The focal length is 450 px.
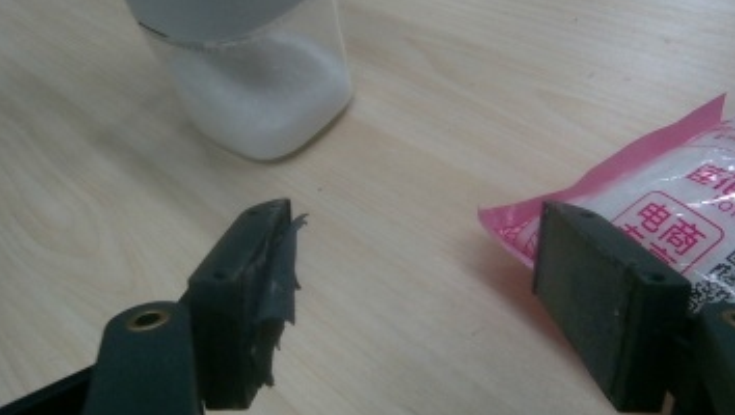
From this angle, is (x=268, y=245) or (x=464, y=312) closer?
(x=268, y=245)

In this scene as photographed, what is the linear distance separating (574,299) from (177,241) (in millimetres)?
165

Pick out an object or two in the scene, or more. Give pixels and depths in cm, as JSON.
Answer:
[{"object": "container", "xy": [256, 84], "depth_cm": 18.9}]

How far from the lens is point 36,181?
23.1 cm

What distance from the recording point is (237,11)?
156 millimetres

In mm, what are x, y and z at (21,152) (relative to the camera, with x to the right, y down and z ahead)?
(-188, -30, 246)

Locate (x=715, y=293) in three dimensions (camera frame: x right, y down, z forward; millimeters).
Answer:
(86, 21, 110)

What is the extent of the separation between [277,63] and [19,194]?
0.504 ft

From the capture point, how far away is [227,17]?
156mm

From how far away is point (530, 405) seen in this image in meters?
0.141

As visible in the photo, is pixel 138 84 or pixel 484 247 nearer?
pixel 484 247

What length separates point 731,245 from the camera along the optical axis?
111 mm

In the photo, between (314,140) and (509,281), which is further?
(314,140)

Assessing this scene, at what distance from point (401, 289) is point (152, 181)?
0.135m

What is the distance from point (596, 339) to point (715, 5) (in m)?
0.275

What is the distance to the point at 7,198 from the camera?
22.6 centimetres

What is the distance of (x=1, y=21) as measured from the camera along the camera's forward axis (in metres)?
0.344

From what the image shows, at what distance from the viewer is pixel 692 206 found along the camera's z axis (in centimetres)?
12.2
